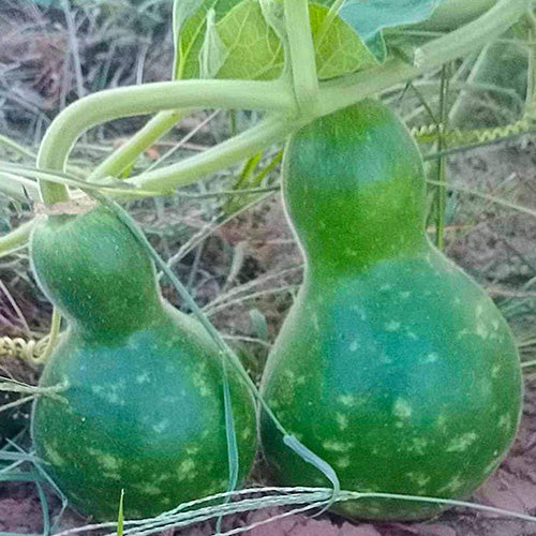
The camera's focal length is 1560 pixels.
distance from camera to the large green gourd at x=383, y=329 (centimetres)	77.0
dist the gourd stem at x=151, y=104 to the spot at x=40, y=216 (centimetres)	8.4
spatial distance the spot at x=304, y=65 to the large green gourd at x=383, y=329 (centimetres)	13.7
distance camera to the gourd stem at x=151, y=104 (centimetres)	71.2
